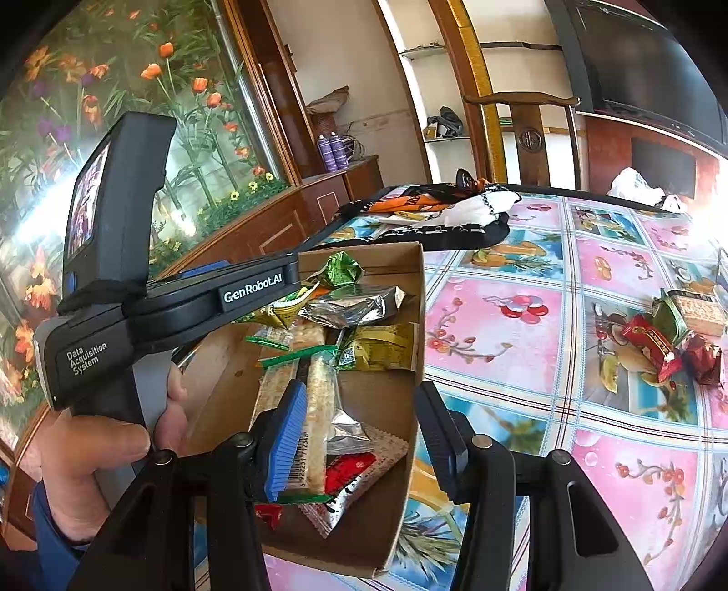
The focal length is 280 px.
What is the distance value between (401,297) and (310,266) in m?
0.141

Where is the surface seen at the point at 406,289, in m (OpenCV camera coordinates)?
(0.050, -0.026, 0.297)

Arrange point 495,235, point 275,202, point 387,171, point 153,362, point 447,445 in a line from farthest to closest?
point 387,171, point 275,202, point 495,235, point 153,362, point 447,445

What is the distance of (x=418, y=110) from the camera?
3.610ft

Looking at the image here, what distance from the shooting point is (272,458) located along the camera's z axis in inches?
2.80

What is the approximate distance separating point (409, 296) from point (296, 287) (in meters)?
0.157

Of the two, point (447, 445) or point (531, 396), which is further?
point (531, 396)

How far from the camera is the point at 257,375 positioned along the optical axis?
0.800ft

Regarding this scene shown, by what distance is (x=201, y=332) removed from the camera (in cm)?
9.0

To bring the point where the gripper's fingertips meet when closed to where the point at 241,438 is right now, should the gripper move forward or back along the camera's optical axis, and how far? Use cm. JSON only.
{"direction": "back", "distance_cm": 5.3}

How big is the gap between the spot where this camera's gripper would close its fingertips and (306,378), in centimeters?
4.9

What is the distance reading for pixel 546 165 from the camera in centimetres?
73.7

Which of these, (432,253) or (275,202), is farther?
(275,202)

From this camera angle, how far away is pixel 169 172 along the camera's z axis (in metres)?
0.816

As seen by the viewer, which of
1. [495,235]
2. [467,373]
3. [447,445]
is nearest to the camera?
[447,445]

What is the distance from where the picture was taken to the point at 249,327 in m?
0.311

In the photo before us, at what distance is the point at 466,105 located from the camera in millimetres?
1005

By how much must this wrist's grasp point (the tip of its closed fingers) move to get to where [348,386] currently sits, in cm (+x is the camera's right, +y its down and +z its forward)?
(-0.9, 1.9, 8.2)

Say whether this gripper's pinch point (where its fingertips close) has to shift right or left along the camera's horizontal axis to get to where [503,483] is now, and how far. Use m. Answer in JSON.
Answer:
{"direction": "right", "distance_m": 0.034}

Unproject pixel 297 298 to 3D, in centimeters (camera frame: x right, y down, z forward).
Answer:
(-4.9, -1.2, 21.9)

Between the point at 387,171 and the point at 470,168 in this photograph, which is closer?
the point at 470,168

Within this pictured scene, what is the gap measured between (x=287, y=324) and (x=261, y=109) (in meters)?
1.366

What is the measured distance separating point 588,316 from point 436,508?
0.207 meters

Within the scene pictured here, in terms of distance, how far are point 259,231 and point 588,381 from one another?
4.097 ft

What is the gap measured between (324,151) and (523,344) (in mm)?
1478

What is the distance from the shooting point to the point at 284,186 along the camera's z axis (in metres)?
1.265

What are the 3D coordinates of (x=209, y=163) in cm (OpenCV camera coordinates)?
(-65.7, -65.8, 96.5)
